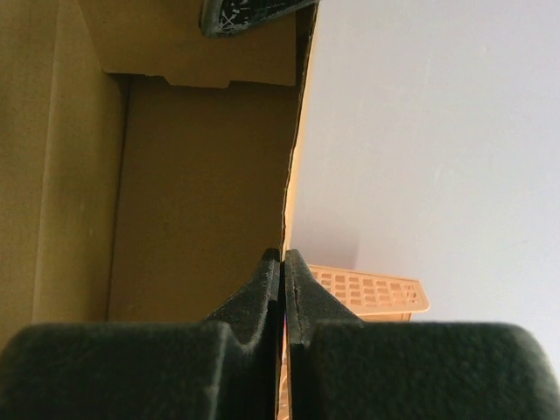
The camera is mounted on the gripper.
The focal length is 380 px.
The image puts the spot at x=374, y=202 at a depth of 62.6 centimeters.
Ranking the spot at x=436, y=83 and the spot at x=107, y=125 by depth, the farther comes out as the spot at x=436, y=83.
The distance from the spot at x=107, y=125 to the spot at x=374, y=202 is 50.7 centimeters.
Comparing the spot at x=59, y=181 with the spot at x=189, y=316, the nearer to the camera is the spot at x=59, y=181.
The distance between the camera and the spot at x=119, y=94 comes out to 18.2 centimeters.
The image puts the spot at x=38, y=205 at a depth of 14.8 centimeters.
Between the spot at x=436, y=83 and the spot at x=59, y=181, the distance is 54.4 centimeters.
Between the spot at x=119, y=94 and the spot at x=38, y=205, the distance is 6.5 centimeters.
